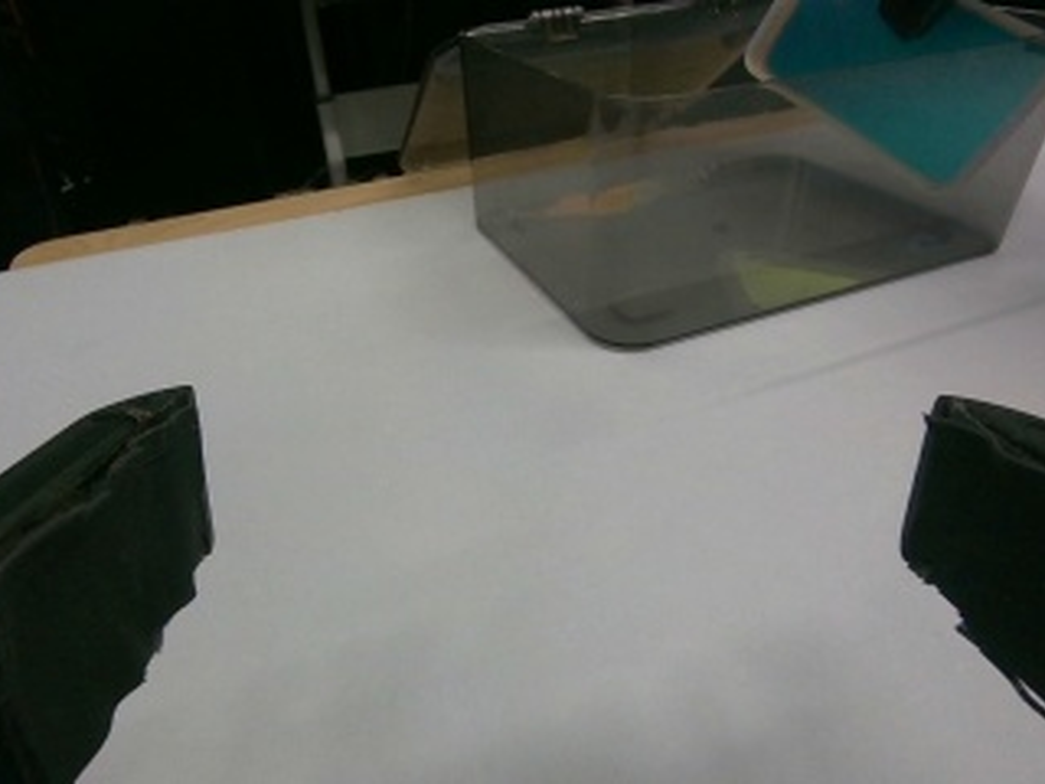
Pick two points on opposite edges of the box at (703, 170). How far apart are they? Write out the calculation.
Actual size ≈ 25.4 cm
Edges: (473, 189), (1043, 143)
Size in pixels = √((1043 - 473)² + (189 - 143)²) = 572 px
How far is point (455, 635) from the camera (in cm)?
18.4
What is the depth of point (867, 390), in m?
0.26
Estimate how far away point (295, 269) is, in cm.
36.3
